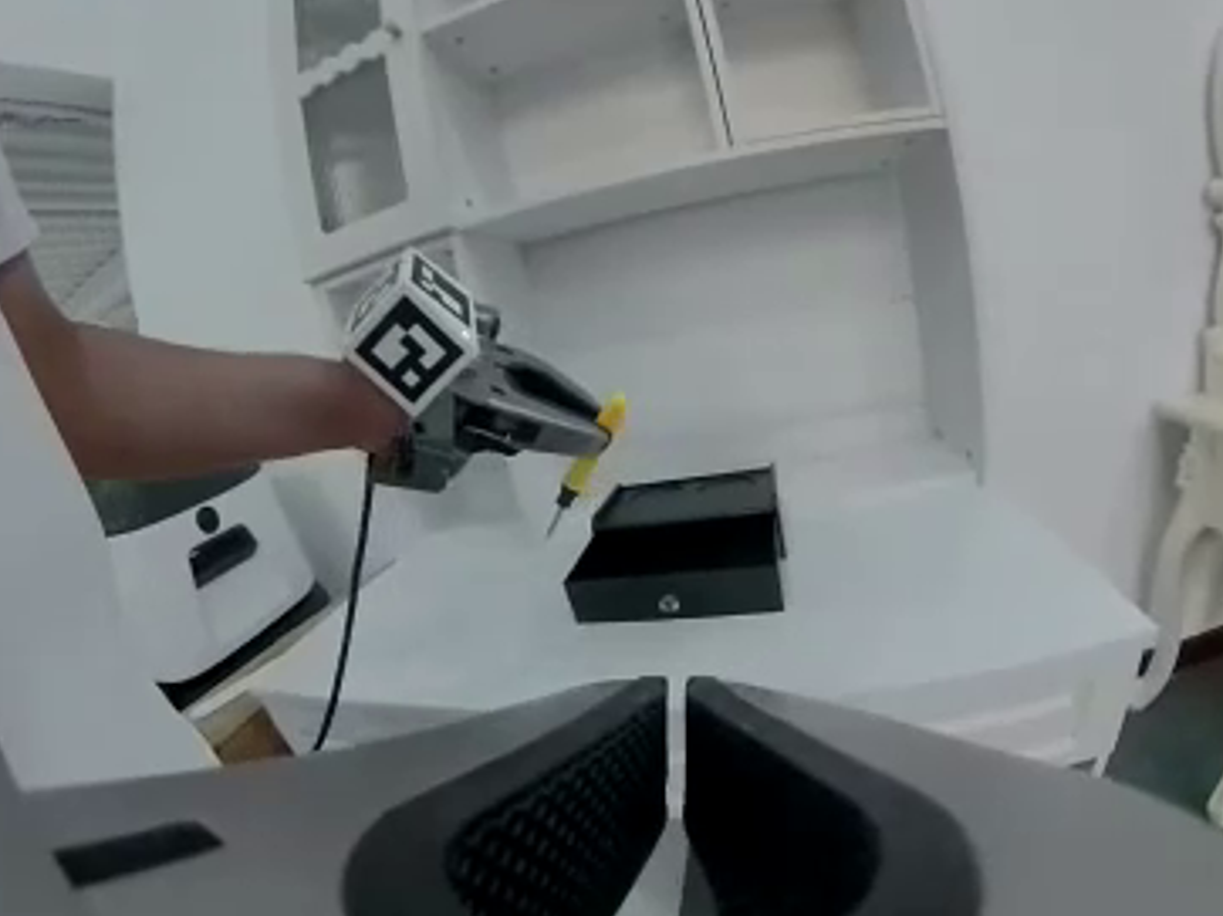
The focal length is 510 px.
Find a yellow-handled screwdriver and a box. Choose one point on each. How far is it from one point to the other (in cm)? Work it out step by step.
Yellow-handled screwdriver: pixel (616, 407), depth ~ 38.7 cm
Box: pixel (697, 545), depth ~ 62.9 cm
Difference across the image ~ 16.9 cm
Depth difference = 62.9 - 38.7 = 24.2 cm
Distance = sqrt(difference across the image**2 + depth difference**2) = sqrt(16.9**2 + 24.2**2) = 29.5 cm
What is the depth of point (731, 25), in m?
0.747
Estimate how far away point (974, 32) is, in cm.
67.8
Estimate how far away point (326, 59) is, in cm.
59.3
